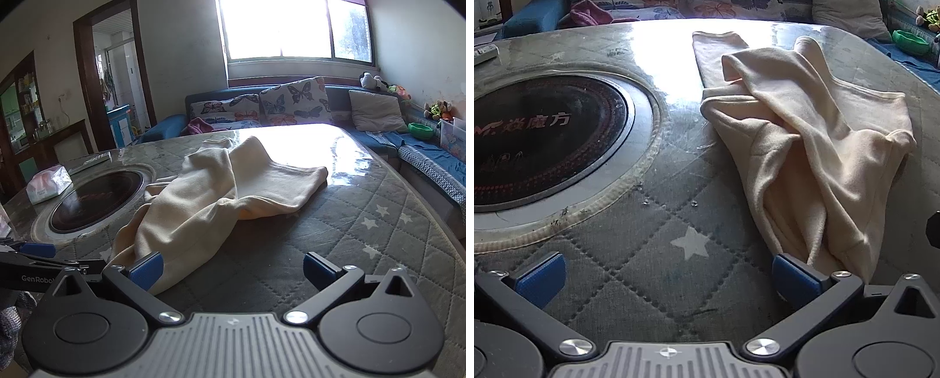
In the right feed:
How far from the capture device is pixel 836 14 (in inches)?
71.25

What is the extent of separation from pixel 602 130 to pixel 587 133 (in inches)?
0.59

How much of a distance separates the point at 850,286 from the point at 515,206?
0.221m

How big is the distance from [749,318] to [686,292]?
0.124 feet

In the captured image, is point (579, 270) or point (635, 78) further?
point (635, 78)

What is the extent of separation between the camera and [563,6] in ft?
4.621

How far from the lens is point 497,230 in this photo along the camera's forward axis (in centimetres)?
18.9

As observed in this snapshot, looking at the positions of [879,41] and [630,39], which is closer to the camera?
[630,39]

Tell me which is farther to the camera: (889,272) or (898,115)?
(898,115)

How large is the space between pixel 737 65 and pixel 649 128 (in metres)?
0.109

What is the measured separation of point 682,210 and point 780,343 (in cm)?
15.4

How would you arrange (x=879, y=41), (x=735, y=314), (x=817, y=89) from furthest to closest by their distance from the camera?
(x=879, y=41) > (x=817, y=89) > (x=735, y=314)

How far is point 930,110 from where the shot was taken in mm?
375

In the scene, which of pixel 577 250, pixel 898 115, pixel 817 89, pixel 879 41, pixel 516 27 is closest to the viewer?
pixel 577 250

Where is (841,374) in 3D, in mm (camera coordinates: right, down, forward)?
(28, 37, 52)

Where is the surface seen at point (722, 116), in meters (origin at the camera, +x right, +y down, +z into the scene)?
(0.013, -0.056, 0.245)

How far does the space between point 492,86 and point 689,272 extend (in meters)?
0.368

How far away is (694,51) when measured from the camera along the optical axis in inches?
16.88

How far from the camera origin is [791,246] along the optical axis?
175 millimetres

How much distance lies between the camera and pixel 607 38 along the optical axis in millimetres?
468

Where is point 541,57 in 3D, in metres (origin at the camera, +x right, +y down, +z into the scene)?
(-0.243, -0.199, 0.408)

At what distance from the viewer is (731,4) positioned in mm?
1649

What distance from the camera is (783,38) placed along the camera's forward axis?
20.26 inches
